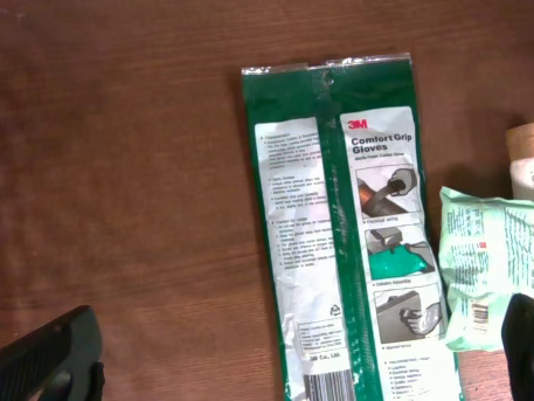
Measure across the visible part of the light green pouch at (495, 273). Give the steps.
Physical span: about 11.2 cm
Edge pixels: (494, 348), (497, 197)
Apparent span = sqrt((497 - 494)^2 + (348 - 197)^2) = 151 px
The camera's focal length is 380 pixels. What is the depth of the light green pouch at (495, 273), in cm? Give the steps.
Distance from the camera = focal length * physical span / apparent span = 380 * 11.2 / 151 = 28.2 cm
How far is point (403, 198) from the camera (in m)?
0.29
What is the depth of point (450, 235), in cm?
28.6
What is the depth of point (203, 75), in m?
0.32
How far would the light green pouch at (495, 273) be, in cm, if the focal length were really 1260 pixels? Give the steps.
Distance from the camera = focal length * physical span / apparent span = 1260 * 11.2 / 151 = 93.5 cm
